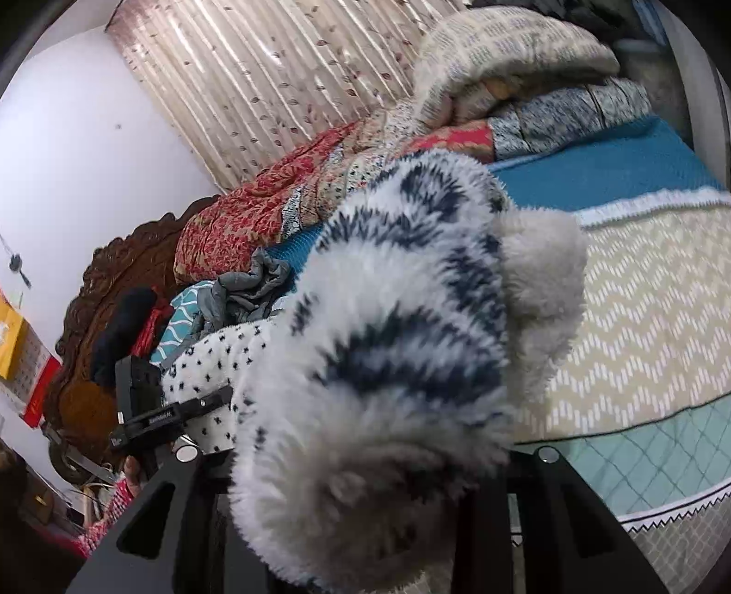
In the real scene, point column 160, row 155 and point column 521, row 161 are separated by 69.6 inches, point to point.
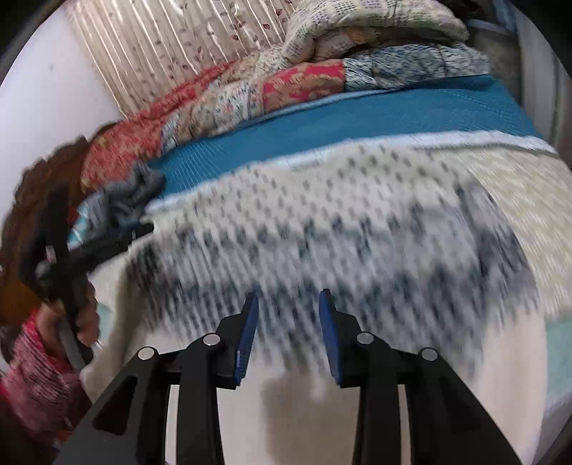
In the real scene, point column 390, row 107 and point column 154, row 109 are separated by 40.9 inches, point to point.
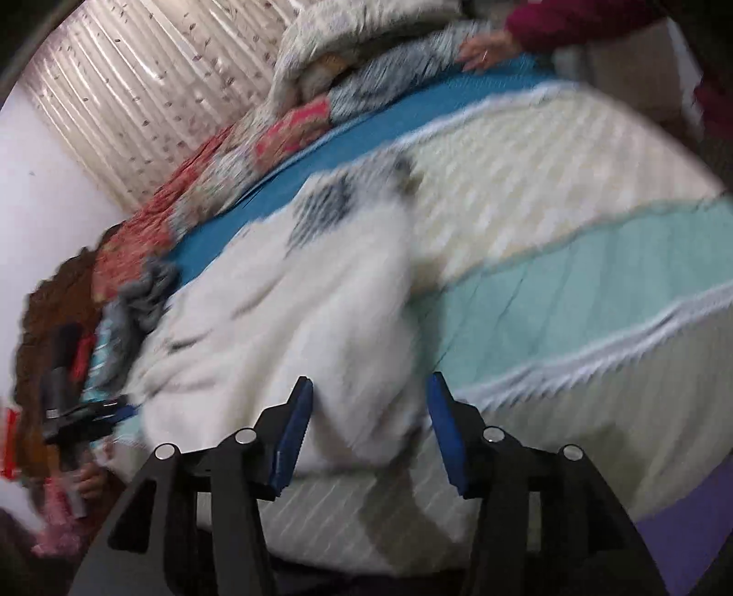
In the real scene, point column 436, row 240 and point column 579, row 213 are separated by 4.5 inches, point to point.
